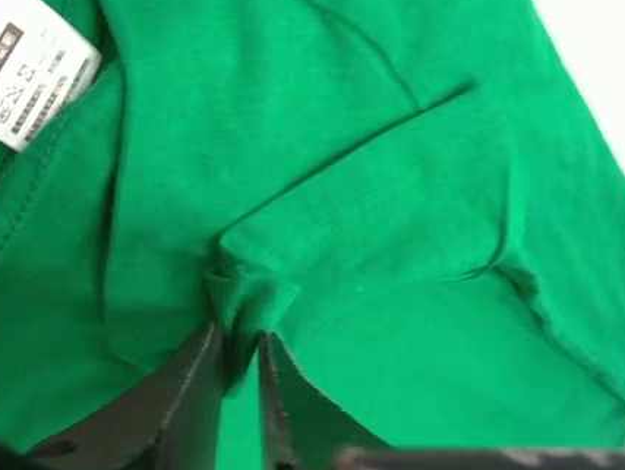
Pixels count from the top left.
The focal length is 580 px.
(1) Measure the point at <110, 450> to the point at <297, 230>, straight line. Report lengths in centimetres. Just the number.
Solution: 10.9
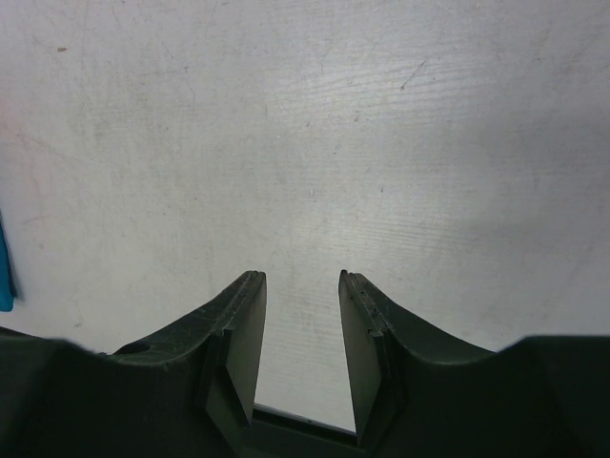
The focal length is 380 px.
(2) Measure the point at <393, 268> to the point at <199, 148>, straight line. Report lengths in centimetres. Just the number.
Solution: 18.7
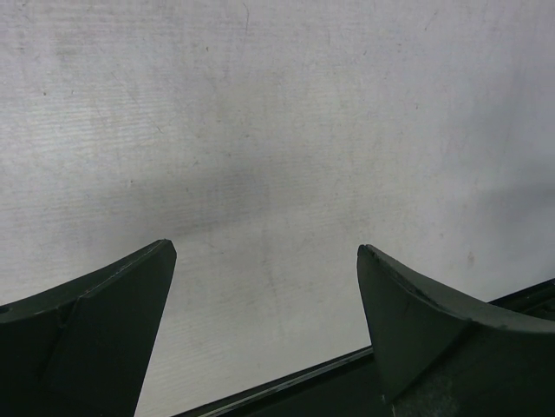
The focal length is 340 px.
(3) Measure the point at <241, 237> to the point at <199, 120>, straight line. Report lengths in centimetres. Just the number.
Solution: 9.2
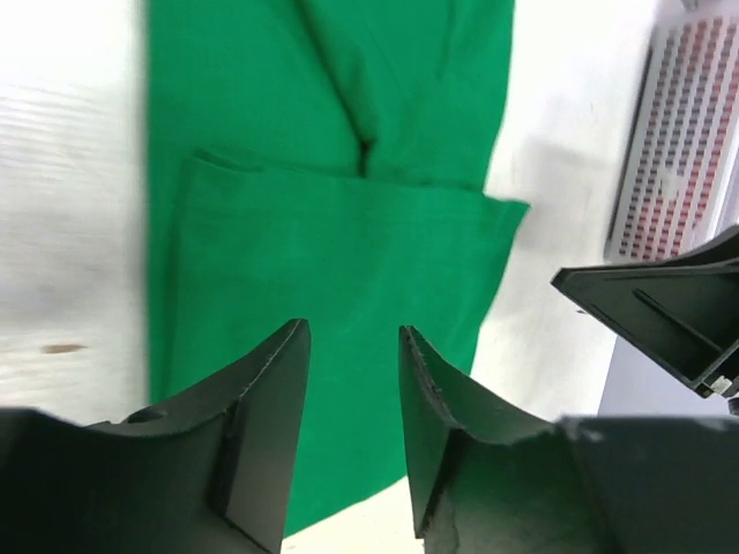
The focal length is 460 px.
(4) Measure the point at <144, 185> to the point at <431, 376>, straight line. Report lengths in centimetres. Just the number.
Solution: 13.9
